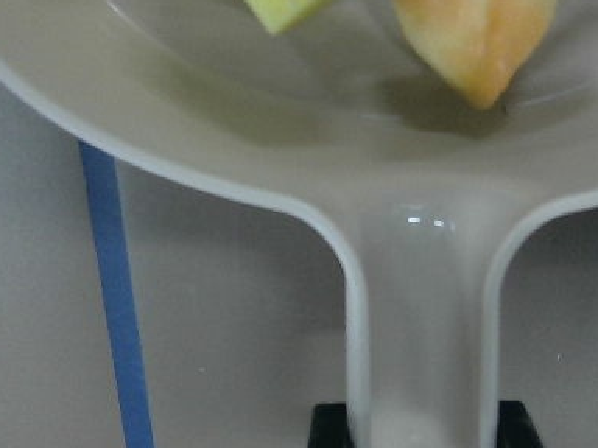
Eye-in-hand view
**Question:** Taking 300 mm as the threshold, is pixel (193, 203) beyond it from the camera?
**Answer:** no

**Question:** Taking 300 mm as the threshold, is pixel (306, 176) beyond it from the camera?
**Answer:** no

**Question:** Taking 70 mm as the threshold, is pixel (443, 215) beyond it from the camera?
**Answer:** yes

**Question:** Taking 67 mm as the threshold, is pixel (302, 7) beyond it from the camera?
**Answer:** yes

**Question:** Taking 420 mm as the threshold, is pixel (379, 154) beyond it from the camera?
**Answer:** no

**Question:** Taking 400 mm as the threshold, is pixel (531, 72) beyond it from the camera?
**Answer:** no

